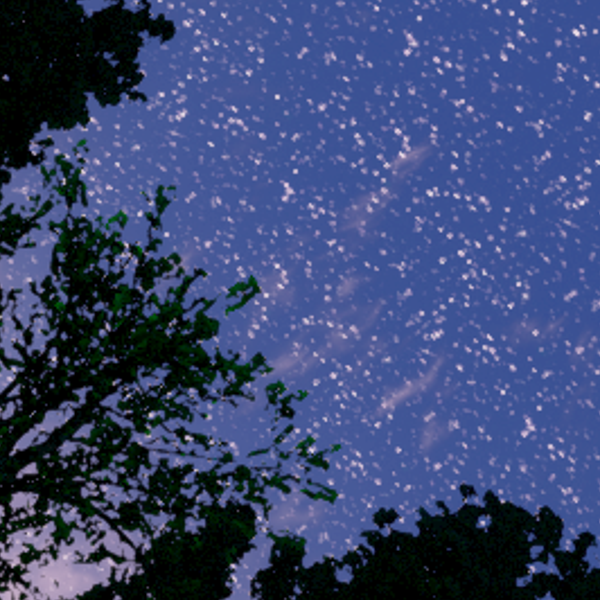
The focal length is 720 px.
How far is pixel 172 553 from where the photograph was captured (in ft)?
78.4

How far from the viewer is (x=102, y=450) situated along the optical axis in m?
16.8

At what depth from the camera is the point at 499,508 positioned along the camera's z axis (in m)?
59.9

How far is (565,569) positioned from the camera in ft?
159

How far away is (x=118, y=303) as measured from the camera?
1628cm
